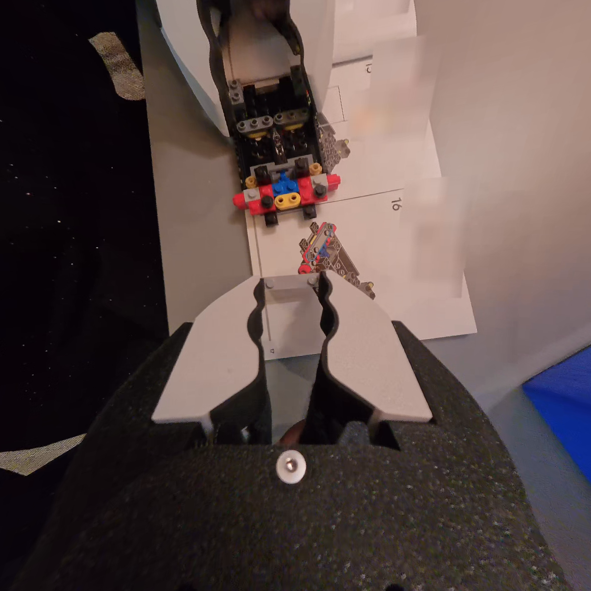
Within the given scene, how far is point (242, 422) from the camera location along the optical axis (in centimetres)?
7.4

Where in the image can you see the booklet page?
(406,295)

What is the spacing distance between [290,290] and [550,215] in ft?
0.54

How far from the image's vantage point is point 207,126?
17.7 centimetres

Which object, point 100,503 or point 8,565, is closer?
point 100,503

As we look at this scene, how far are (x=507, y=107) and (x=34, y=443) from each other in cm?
47.4

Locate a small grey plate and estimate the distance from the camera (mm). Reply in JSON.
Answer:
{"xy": [289, 287], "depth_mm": 148}

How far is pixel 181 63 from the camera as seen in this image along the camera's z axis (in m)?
0.14

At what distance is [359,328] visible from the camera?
0.09 metres

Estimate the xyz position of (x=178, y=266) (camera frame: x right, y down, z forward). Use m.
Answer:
(-0.080, -0.020, 0.170)

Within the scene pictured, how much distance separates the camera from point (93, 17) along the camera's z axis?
8.57 inches

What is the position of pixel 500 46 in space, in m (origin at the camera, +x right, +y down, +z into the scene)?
(0.133, -0.162, 0.161)

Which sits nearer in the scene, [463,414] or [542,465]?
[463,414]

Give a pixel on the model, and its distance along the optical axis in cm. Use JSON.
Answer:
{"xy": [281, 179], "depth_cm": 15.3}

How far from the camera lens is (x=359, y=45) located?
168mm

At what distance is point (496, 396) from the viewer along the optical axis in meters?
0.14

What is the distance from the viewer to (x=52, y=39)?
0.19 metres

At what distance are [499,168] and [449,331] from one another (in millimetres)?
107

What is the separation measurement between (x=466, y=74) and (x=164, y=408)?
24.6cm
